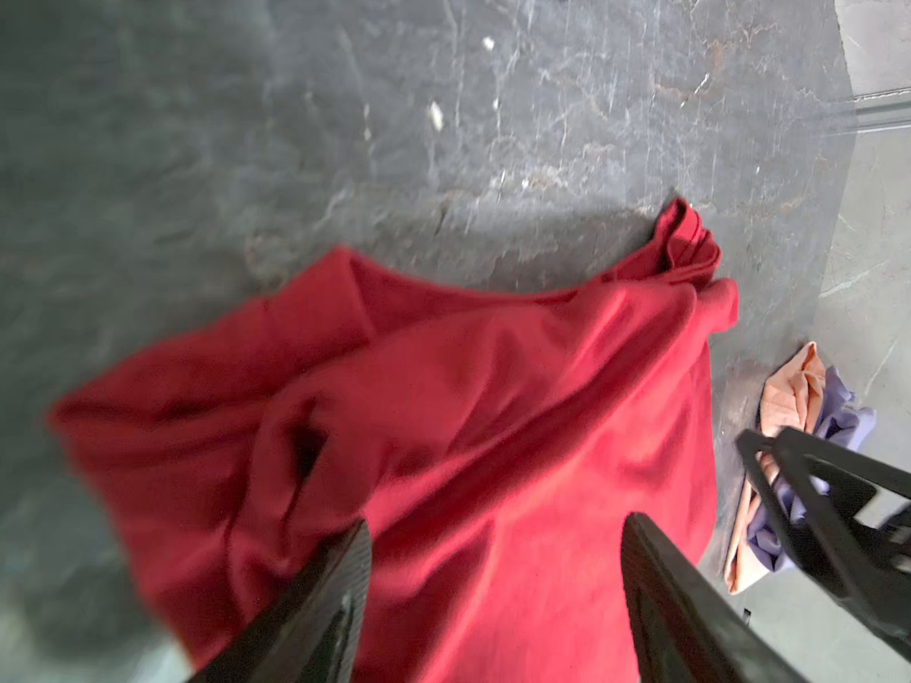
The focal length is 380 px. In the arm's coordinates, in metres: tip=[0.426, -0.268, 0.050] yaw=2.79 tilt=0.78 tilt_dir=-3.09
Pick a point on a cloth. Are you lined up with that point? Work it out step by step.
Cloth: at (480, 420)
Where the gripper would land, going straight down: (454, 513)
Offset right in the picture ≈ 0.008 m
Offset up in the picture ≈ 0.023 m
Picture right, in the arm's axes = (cos(yaw), sin(yaw)) = (cos(2.79), sin(2.79)) = (-0.939, 0.344)
Picture up, in the arm's axes = (-sin(yaw), cos(yaw)) = (-0.344, -0.939)
Move = offset right × picture right + offset up × picture up = 0.008 × (-0.939, 0.344) + 0.023 × (-0.344, -0.939) = (-0.015, -0.019) m
Target = tip + move = (0.426, -0.268) + (-0.015, -0.019) = (0.411, -0.287) m
Length of the move = √((-0.015)² + (-0.019)²) = 0.024 m
Lined up (within 0.02 m)? 0.024 ≥ 0.02, so no
